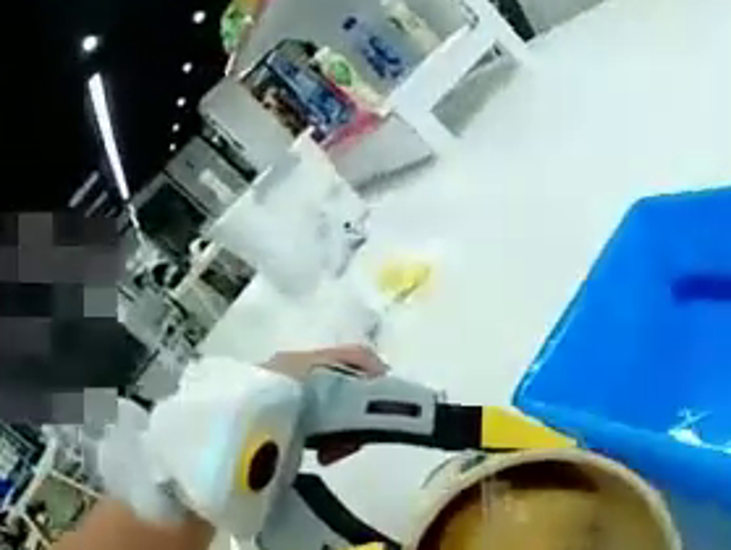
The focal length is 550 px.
closer: the point at (465, 116) or the point at (51, 504): the point at (465, 116)
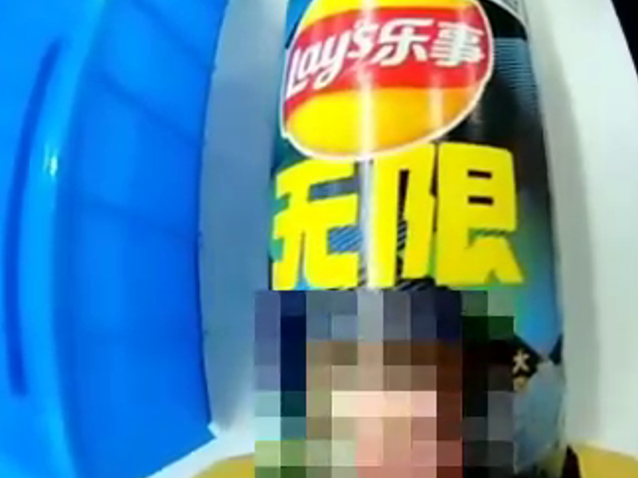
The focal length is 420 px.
closer: the point at (287, 180) or the point at (449, 366): the point at (449, 366)
